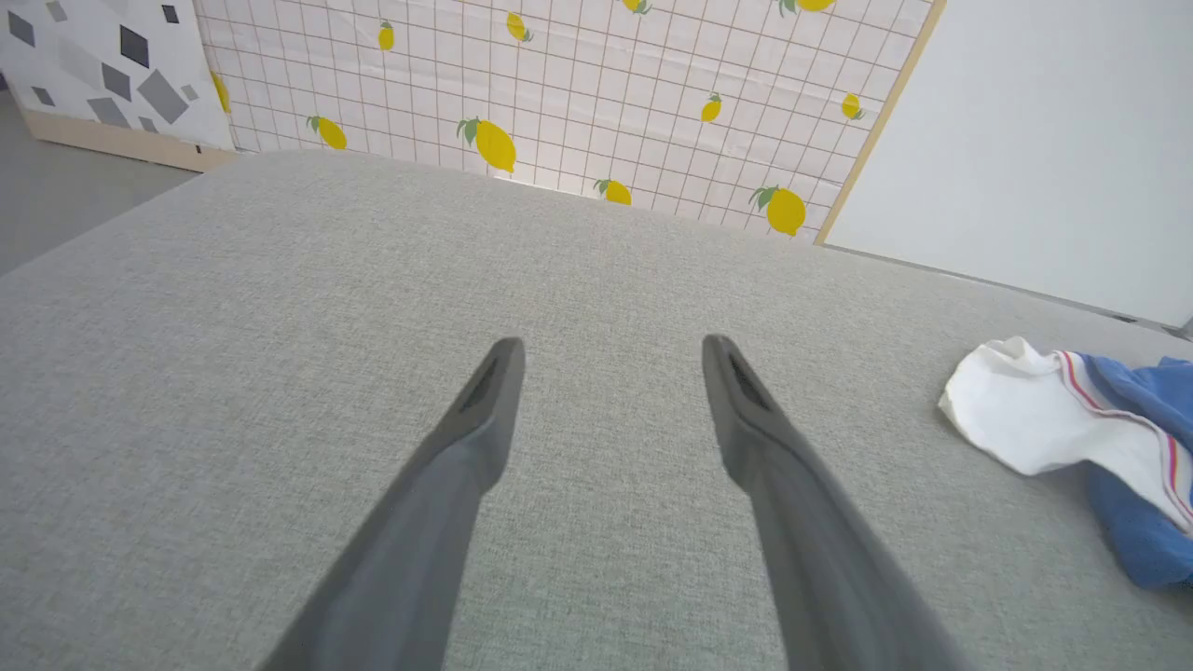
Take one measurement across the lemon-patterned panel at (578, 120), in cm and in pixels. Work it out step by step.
Physical size: about 127.1 cm
Edge pixels: (231, 120), (884, 120)
Size in pixels = 884 - 231 = 653 px
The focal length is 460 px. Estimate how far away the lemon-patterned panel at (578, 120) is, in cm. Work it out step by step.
Depth = focal length * physical size / size in pixels = 460 * 127.1 / 653 = 89.5 cm
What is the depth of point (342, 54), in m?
0.82
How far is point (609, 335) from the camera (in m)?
0.25
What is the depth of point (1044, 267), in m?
1.10
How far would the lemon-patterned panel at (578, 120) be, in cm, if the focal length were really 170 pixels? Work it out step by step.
Depth = focal length * physical size / size in pixels = 170 * 127.1 / 653 = 33.1 cm
